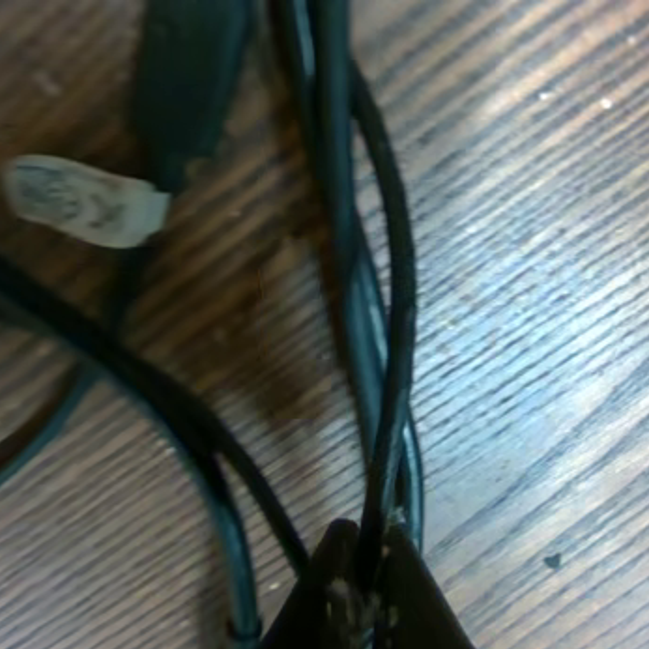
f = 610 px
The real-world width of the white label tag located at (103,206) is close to 1.0 cm.
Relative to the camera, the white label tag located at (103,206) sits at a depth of 8.7 cm.
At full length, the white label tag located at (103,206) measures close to 2.2 cm.
